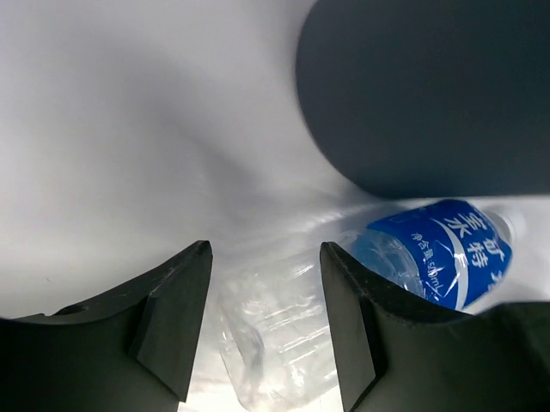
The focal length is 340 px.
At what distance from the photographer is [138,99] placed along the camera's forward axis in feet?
0.574

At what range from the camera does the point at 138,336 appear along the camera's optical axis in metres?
0.075

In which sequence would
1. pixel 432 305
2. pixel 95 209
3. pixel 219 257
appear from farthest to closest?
pixel 219 257, pixel 95 209, pixel 432 305

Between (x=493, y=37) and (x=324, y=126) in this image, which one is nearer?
(x=493, y=37)

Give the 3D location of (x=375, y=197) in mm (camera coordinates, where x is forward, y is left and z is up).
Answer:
(231, -68, 9)

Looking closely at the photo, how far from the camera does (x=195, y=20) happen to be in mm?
190

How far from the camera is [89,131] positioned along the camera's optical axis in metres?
0.165

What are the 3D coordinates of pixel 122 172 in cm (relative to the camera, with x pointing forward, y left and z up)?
(17.0, 7.9, 1.9)

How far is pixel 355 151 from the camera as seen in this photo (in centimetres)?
19.1

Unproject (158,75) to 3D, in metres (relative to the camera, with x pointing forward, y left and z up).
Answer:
(0.180, 0.064, 0.073)

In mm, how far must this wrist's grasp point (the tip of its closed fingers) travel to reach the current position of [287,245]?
54

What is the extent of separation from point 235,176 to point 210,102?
0.044 meters

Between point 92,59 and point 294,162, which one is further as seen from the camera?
point 294,162

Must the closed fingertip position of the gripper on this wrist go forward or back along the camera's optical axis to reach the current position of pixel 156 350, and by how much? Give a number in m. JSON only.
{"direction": "back", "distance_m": 0.064}

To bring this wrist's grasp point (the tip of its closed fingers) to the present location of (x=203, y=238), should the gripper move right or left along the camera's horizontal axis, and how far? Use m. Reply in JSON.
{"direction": "left", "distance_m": 0.035}

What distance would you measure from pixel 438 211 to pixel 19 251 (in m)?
0.213

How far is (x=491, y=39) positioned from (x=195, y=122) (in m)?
0.139

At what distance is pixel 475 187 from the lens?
0.542 feet

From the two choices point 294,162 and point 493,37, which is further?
point 294,162

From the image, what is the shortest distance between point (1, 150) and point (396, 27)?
177 mm

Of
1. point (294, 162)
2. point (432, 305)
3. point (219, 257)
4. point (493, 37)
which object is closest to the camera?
point (432, 305)

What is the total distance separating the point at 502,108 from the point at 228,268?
5.67 inches

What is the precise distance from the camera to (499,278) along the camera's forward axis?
0.192m

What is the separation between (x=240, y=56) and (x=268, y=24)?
3.1cm

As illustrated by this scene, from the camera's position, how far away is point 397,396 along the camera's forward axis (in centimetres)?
6.3

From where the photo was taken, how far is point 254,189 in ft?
0.645

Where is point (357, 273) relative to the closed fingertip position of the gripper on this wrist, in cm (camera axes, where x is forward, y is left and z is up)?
(-4.7, -3.0, -0.3)
